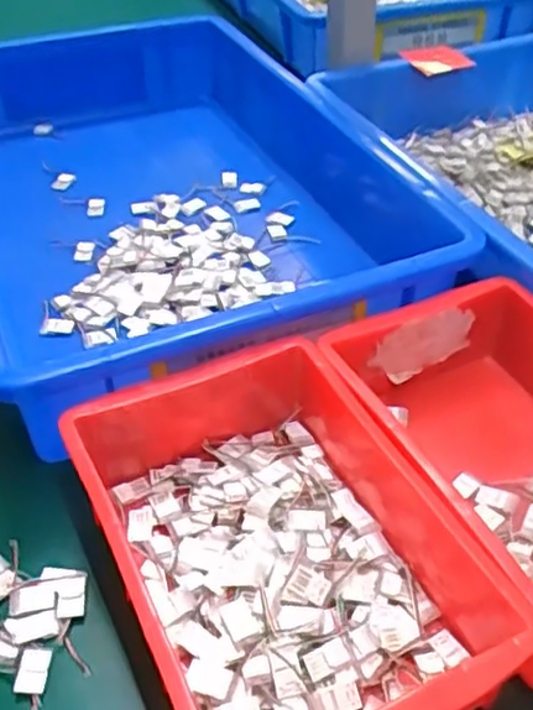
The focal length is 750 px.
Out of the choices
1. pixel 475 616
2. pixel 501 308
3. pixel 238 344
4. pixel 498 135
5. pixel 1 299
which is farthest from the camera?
pixel 498 135

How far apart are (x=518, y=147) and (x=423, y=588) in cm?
38.9

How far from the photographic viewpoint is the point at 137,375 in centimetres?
35.7

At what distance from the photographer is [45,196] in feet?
1.805

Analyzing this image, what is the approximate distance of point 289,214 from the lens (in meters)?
0.559

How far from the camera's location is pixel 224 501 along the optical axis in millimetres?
366

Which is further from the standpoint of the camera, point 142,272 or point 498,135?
point 498,135

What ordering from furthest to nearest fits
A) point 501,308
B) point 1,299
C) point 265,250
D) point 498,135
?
point 498,135 > point 265,250 > point 1,299 > point 501,308

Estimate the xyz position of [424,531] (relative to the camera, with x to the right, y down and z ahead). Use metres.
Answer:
(0.074, 0.082, 0.344)

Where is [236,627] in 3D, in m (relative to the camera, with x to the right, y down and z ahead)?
(-0.012, 0.114, 0.312)

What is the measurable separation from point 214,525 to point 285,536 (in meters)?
0.035

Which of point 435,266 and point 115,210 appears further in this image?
point 115,210

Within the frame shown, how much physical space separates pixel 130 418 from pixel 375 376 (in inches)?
5.24

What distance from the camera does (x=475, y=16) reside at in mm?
691

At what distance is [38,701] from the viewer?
1.005 ft

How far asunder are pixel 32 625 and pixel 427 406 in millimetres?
237

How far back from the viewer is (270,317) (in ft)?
1.235

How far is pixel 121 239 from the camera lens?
20.23 inches

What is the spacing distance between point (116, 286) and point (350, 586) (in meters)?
0.246

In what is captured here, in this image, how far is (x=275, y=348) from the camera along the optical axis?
1.239 ft

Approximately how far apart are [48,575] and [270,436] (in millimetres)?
129

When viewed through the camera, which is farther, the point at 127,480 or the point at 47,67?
the point at 47,67

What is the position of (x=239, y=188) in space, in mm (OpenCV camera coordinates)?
(-20, -126, 573)
